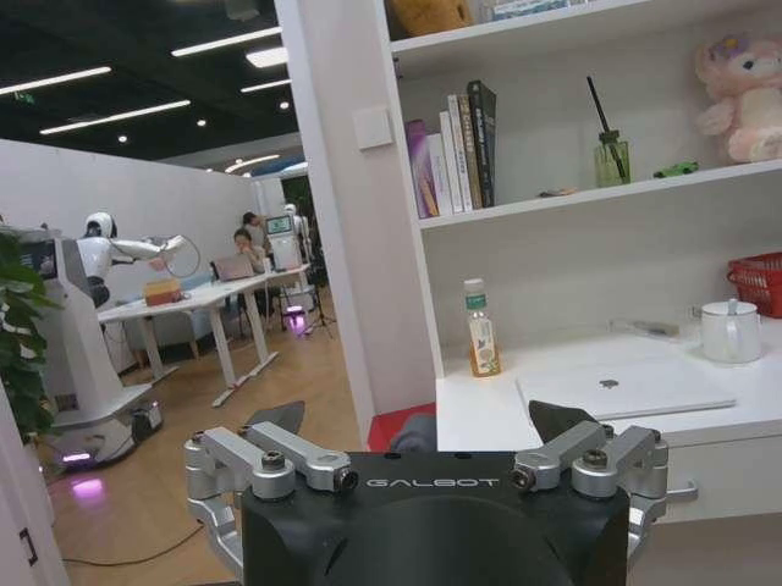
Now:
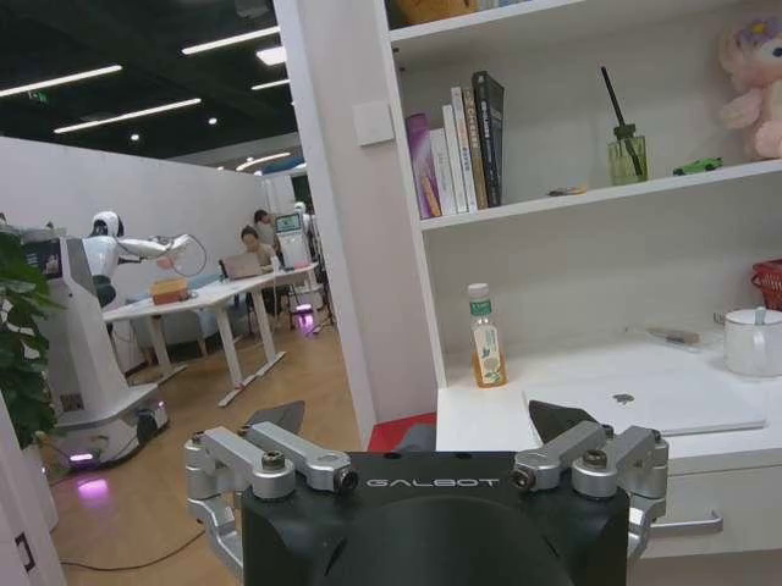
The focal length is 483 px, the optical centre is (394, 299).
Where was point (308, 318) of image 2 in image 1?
[299, 319]
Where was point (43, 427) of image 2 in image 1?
[41, 426]
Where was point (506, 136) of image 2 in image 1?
[498, 140]
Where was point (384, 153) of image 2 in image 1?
[383, 156]
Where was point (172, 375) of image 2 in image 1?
[165, 376]
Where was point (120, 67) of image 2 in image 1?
[109, 69]
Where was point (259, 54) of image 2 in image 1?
[249, 56]
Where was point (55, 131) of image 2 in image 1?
[42, 132]
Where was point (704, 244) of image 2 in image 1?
[683, 243]
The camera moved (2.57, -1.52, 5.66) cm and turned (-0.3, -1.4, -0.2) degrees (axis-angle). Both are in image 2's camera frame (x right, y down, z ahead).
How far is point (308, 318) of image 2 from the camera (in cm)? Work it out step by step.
Match in image 1: (299, 319)
Lens distortion: small
Corrected for the turn = (299, 319) rotated by (0.3, 1.4, 0.2) degrees = (311, 316)
Shift in x = 311 - 308 = 3 px, too small to triangulate
Depth by eye: about 538.4 cm
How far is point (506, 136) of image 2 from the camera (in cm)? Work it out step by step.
Match in image 1: (498, 140)
Lens distortion: small
Corrected for the turn = (498, 140) rotated by (0.3, 1.4, 0.2) degrees = (511, 137)
Shift in x = 511 - 506 = 5 px, too small to triangulate
Depth by eye: about 109.7 cm
